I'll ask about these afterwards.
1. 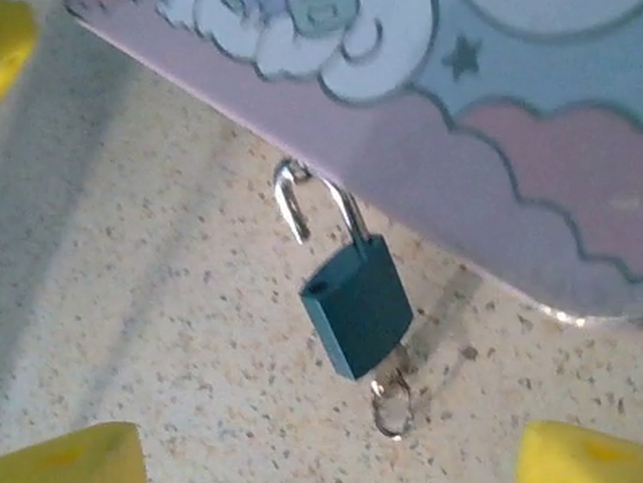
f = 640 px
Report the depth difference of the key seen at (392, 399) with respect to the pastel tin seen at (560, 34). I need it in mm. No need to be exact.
Just about 94 mm.
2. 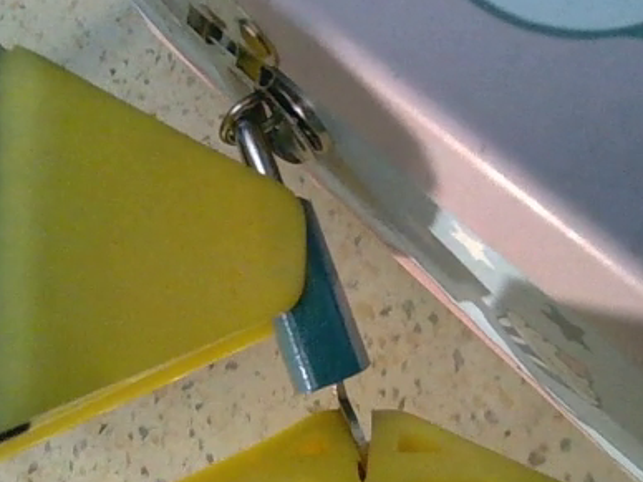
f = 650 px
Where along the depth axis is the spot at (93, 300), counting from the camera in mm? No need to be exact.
Close to 63 mm.
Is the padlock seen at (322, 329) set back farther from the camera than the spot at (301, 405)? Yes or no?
No
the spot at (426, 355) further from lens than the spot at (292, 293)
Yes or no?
Yes
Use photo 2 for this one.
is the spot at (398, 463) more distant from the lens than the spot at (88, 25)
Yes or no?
No
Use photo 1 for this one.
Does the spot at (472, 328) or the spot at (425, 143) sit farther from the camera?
The spot at (472, 328), I'd say.
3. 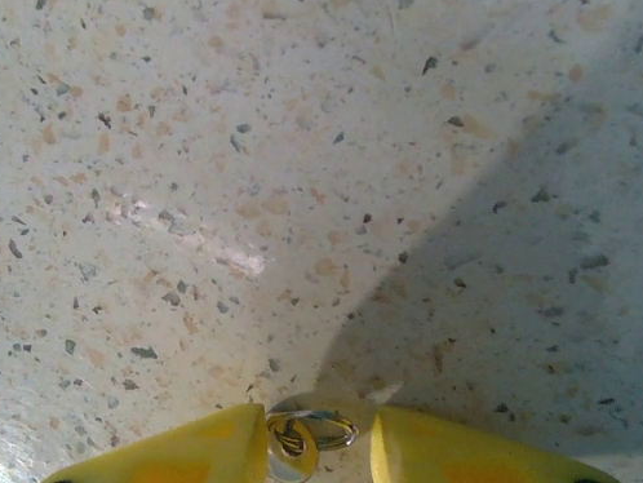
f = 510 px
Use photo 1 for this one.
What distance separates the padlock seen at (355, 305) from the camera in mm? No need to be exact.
It's about 141 mm away.
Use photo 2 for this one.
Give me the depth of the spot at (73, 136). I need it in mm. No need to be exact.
Somewhere near 64 mm.
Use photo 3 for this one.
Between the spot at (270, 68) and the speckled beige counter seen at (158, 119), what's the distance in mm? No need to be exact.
~22 mm
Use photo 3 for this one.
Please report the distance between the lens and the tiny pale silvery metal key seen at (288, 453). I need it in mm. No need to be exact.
Depth: 94 mm.
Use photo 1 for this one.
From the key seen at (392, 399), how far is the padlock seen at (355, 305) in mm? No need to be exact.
37 mm
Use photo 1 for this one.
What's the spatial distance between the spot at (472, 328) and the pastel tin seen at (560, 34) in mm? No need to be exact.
Looks like 94 mm.
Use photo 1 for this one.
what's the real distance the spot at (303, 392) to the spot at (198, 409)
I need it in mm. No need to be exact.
They're about 48 mm apart.
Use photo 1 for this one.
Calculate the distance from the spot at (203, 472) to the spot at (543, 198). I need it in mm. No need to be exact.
They're about 170 mm apart.
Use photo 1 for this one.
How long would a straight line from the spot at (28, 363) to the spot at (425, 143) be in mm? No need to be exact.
About 275 mm apart.
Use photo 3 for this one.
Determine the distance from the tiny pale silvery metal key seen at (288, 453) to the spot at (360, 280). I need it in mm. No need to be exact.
It comes to 37 mm.
